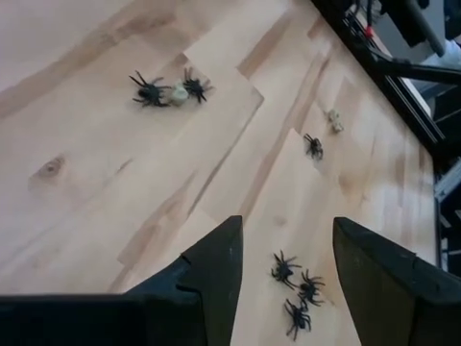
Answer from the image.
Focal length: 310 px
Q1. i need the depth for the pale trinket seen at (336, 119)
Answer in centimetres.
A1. Roughly 41.7 cm.

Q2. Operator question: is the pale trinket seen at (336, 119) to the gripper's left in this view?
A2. No.

